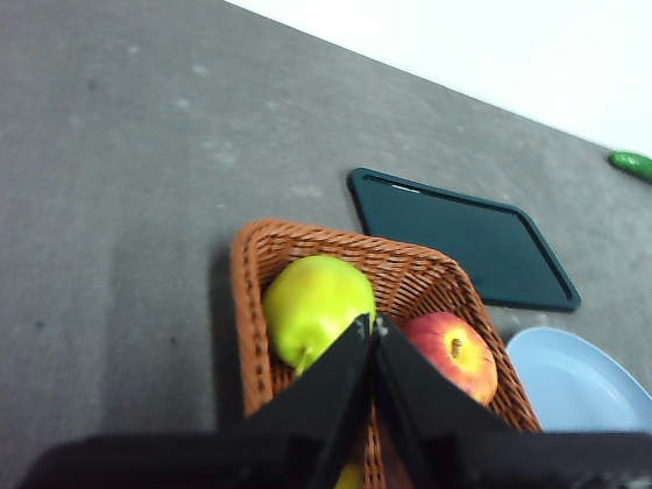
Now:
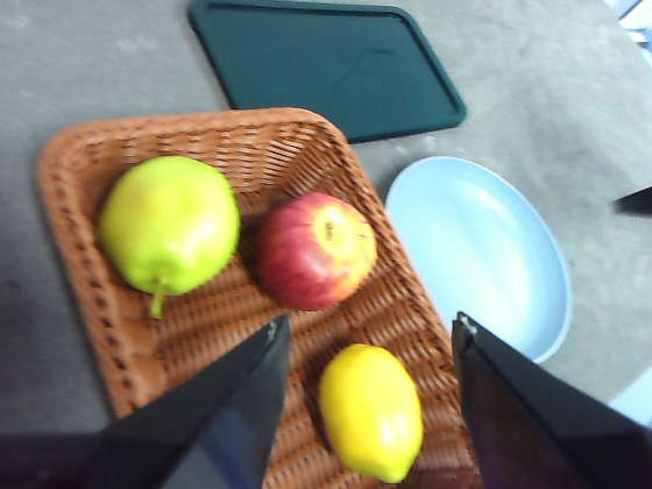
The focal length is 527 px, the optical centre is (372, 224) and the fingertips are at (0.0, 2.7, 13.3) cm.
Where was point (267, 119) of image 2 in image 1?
[406, 251]
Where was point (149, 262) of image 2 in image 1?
[301, 329]
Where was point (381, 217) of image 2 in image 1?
[501, 355]
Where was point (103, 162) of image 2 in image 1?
[275, 254]
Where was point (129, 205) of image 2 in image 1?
[296, 279]
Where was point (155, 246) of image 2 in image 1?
[309, 316]
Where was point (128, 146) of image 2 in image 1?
[297, 245]
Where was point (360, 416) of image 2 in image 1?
out of view
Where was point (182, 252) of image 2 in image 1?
[329, 327]
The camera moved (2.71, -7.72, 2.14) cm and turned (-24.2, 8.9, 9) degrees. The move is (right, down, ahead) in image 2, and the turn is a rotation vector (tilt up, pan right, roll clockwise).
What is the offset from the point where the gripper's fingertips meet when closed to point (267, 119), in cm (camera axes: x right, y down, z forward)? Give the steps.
Same point in image 1: (406, 251)
Lens distortion: small
Without the rotation = (406, 251) rotated by (24.2, -8.9, -9) degrees = (308, 20)
Shift in y = 20 - 119 = -99 px
Pixels from centre = 20 - 224 = -204 px
Depth = (focal length × move down - pixels from centre × move ahead) / shift = (527 × (-7.72) - (-204) × 2.14) / (-99) = (-4068.44 - (-436.56)) / (-99) = -3631.88 / (-99) = 36.7 cm
Right of the camera = (x - centre x) × depth / focal length = (267 - 372) × 36.7 / 527 = -7.3 cm
Down from the camera = (y - centre y) × depth / focal length = (119 - 224) × 36.7 / 527 = -7.3 cm
Offset = (right, down, depth) - fingertips = (-7.3, -7.3, 36.7) - (0.0, 2.7, 13.3) = (-7.3, -10.0, 23.4) cm
Would the fingertips close on that exact spot? no
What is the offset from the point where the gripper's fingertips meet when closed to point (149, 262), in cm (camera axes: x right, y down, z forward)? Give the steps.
Same point in image 1: (301, 329)
Lens distortion: small
Without the rotation = (301, 329) rotated by (24.2, -8.9, -9) degrees = (214, 120)
Shift in y = 120 - 262 = -142 px
Pixels from centre = 120 - 224 = -104 px
Depth = (focal length × move down - pixels from centre × move ahead) / shift = (527 × (-7.72) - (-104) × 2.14) / (-142) = (-4068.44 - (-222.56)) / (-142) = -3845.88 / (-142) = 27.1 cm
Right of the camera = (x - centre x) × depth / focal length = (149 - 372) × 27.1 / 527 = -11.5 cm
Down from the camera = (y - centre y) × depth / focal length = (262 - 224) × 27.1 / 527 = 2.0 cm
Offset = (right, down, depth) - fingertips = (-11.5, 2.0, 27.1) - (0.0, 2.7, 13.3) = (-11.5, -0.7, 13.8) cm
Would the fingertips close on that exact spot? no
